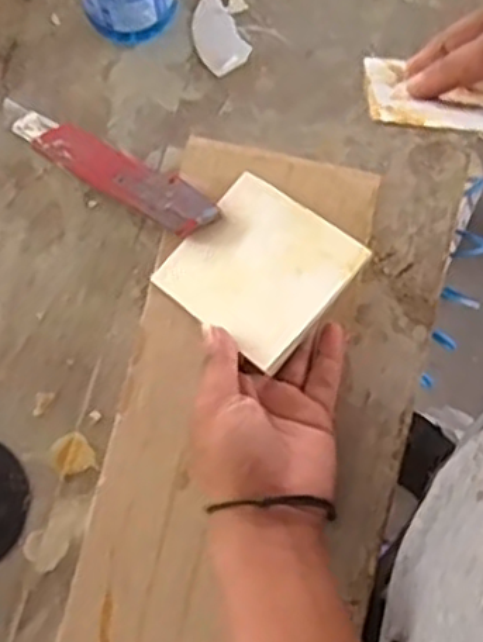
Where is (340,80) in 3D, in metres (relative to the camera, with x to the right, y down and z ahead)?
(0.066, -0.162, 0.574)

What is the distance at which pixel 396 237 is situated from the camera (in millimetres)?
559

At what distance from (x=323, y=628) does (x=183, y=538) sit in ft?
0.43

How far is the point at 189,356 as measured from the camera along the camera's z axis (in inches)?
20.99

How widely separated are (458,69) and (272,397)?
0.22 m

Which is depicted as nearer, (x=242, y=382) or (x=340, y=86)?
(x=242, y=382)

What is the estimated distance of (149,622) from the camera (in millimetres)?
518

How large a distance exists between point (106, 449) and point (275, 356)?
0.412 ft

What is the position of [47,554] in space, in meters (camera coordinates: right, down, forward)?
(-0.117, 0.140, 0.538)

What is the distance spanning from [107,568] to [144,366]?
121 millimetres

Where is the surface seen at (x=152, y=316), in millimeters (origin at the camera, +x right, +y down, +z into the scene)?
(-55, -4, 548)

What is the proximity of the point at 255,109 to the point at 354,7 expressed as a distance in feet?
0.33

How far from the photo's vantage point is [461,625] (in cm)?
36.6

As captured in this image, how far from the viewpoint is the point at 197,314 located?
525 mm

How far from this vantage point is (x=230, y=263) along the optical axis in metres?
0.53

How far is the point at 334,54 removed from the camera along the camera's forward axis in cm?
58.0

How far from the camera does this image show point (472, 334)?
4.324ft

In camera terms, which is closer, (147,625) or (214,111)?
(147,625)

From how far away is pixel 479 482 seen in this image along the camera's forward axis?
0.40m

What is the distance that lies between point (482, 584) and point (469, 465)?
76 mm
